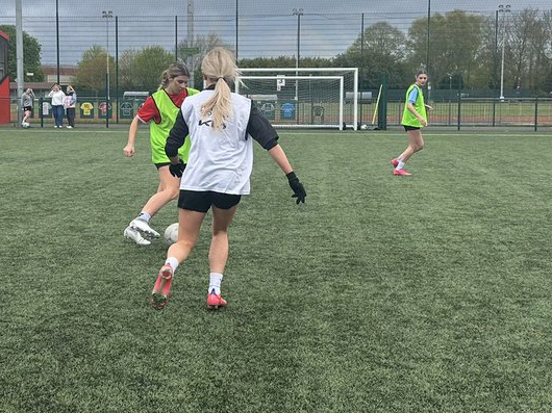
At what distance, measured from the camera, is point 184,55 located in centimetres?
3538

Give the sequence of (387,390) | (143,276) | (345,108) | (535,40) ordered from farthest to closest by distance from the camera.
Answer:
(535,40) → (345,108) → (143,276) → (387,390)

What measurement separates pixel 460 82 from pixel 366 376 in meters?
34.8

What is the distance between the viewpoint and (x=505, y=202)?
9541mm

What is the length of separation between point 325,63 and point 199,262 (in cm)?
3087

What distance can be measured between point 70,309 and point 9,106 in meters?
30.5

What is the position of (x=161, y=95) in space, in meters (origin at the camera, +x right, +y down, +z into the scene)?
(-1.16, -1.13, 6.94)

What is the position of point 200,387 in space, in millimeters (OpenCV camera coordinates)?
(-378, 883, 3478)

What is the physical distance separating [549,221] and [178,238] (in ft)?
16.7

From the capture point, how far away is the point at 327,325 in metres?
4.49

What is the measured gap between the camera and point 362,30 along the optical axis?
35844 millimetres

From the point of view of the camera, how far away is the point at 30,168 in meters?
12.9

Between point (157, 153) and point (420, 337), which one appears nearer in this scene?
point (420, 337)

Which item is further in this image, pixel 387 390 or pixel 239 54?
pixel 239 54

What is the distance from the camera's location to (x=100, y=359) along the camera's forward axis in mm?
3778

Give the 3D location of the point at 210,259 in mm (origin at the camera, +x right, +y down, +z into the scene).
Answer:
(-451, 355, 4771)

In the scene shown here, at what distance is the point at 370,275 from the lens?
573 centimetres

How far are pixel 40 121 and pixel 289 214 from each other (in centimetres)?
2436

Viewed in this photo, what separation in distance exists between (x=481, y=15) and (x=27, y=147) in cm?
2645

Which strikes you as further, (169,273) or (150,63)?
(150,63)

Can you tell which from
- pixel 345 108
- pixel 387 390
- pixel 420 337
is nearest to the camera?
pixel 387 390

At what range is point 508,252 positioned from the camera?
6605mm

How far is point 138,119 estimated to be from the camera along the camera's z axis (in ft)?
21.5
